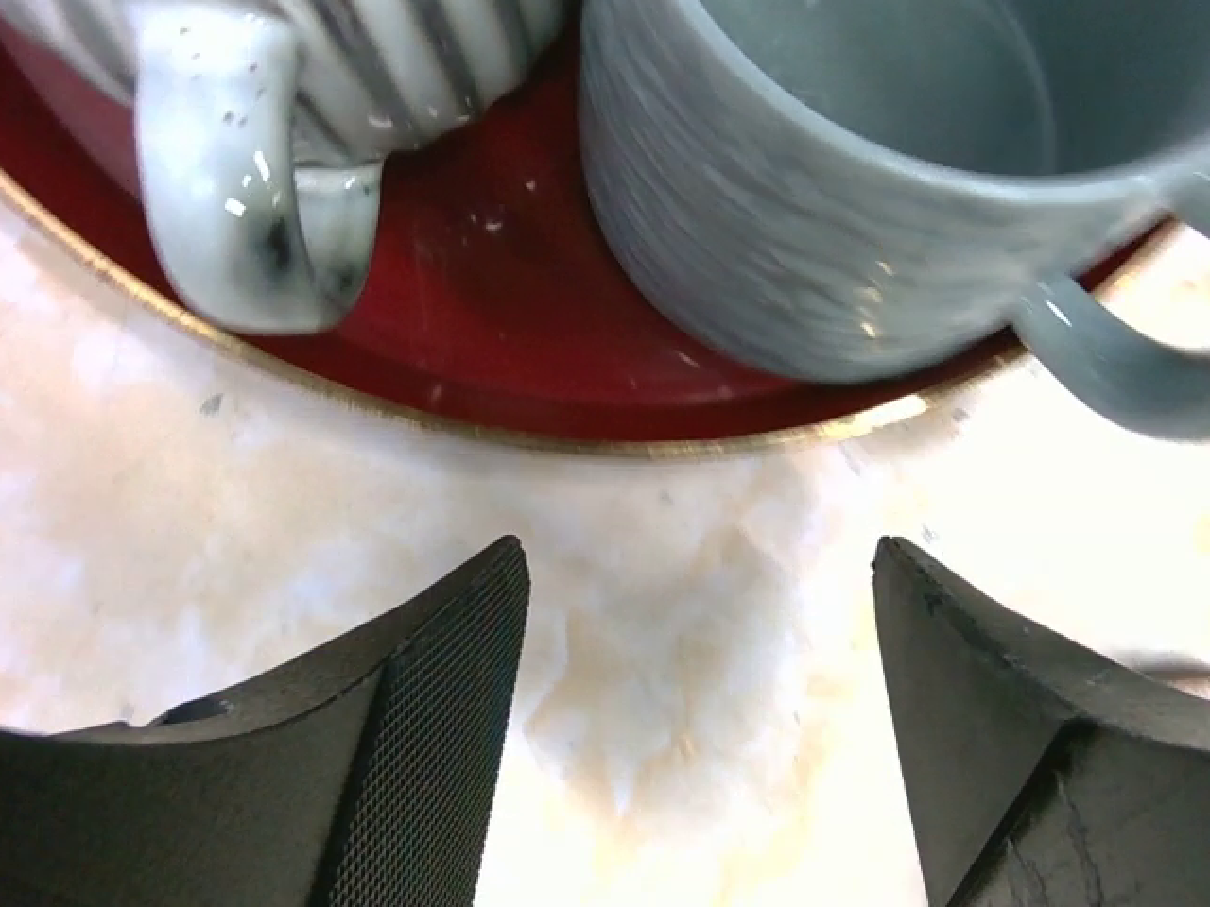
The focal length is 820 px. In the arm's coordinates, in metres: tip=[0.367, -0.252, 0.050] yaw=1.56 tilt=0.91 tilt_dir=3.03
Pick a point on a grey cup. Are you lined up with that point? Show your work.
Grey cup: pixel (872, 161)
Where the gripper would land if lowered vertically: (681, 547)
Gap right in the image ≈ 0.008 m
Gap up in the image ≈ 0.047 m
Image right, in the arm's axes = (cos(yaw), sin(yaw)) = (cos(1.56), sin(1.56)) = (0.011, 1.000)
Image up, in the arm's axes = (-sin(yaw), cos(yaw)) = (-1.000, 0.011)
Move = gap right × image right + gap up × image up = 0.008 × (0.011, 1.000) + 0.047 × (-1.000, 0.011) = (-0.047, 0.009) m
New position = tip + move = (0.367, -0.252) + (-0.047, 0.009) = (0.320, -0.243) m
Length of the move = √((-0.047)² + 0.009²) = 0.048 m
Lined up (within 0.02 m)? 0.048 ≥ 0.02, so no
